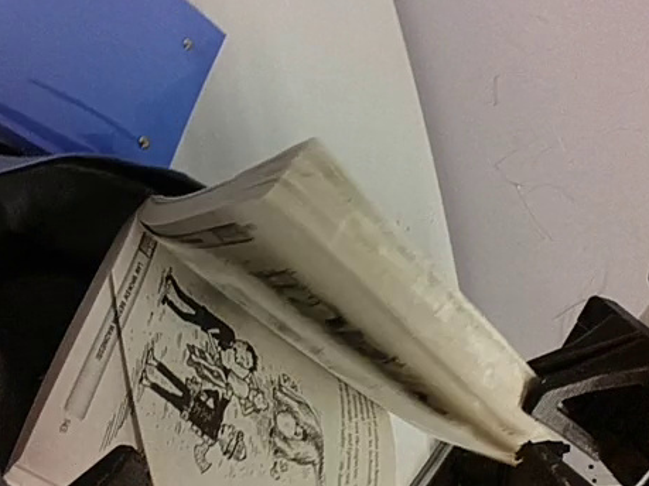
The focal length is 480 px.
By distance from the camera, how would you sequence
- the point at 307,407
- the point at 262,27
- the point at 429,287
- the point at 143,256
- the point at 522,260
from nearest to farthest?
the point at 429,287
the point at 143,256
the point at 307,407
the point at 262,27
the point at 522,260

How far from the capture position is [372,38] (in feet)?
1.915

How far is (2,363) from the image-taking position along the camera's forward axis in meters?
0.189

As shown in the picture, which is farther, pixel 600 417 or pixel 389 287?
pixel 600 417

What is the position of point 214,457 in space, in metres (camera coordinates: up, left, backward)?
(-0.083, 0.043, -0.170)

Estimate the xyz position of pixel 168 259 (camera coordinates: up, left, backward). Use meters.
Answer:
(-0.007, 0.065, -0.194)

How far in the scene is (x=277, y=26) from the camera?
1.379 ft

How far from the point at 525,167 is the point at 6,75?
2.078 ft

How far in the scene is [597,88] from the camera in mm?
563

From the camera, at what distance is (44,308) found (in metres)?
0.210

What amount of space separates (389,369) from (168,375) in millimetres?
82

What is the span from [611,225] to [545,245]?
0.340 feet

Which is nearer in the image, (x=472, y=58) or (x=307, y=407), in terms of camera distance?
(x=307, y=407)

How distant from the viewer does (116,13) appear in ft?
0.880

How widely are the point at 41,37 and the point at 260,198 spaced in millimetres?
213

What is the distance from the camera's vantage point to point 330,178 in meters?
0.121

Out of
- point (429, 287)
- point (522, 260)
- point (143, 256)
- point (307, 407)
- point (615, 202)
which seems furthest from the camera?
point (522, 260)

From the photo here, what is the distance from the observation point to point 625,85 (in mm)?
539

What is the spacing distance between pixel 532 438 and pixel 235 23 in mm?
370

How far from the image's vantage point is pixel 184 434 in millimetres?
165

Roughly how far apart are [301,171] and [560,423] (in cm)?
16.5

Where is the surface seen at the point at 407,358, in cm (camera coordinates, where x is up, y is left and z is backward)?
(-3.8, -2.7, -15.3)

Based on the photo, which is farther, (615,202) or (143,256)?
(615,202)
